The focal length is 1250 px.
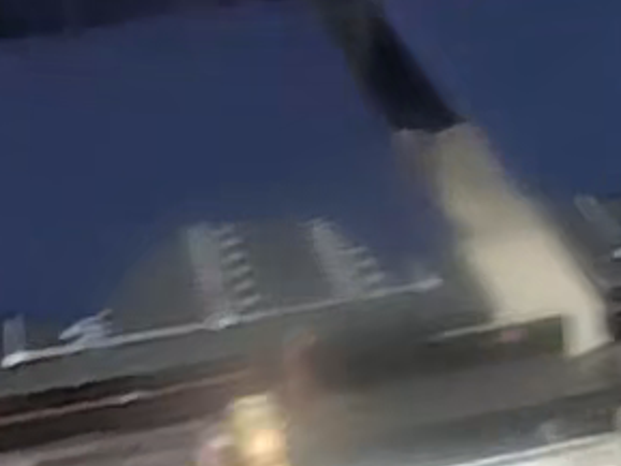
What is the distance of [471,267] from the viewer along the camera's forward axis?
38.26 inches

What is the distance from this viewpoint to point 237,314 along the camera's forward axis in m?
0.937

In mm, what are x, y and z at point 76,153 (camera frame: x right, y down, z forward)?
(-205, -70, 1080)

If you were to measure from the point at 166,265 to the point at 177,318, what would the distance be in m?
0.059

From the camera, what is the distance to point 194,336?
3.029 ft

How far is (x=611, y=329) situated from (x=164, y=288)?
1.085ft

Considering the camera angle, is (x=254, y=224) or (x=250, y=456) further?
(x=254, y=224)

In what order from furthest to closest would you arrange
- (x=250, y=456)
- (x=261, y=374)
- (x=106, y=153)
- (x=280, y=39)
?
(x=280, y=39) → (x=106, y=153) → (x=261, y=374) → (x=250, y=456)

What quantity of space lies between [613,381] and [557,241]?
6.88 inches

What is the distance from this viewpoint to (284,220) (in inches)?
41.02

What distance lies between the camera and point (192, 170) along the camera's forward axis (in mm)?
1102

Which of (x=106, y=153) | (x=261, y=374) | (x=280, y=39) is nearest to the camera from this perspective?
(x=261, y=374)

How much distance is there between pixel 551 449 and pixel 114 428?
28.9cm

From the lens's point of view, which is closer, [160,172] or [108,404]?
[108,404]

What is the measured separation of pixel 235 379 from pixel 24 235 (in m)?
0.265

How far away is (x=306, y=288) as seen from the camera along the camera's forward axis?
0.949 meters

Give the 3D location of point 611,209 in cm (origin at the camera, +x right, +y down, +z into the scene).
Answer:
(24.4, -1.9, 103.8)

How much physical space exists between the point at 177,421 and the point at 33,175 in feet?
1.046

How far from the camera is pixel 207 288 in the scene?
3.150 feet

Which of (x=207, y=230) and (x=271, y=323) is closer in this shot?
(x=271, y=323)

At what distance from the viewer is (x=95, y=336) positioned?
0.933 meters

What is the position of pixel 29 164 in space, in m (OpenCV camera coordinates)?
(-0.243, -0.059, 1.062)

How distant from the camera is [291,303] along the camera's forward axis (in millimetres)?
937
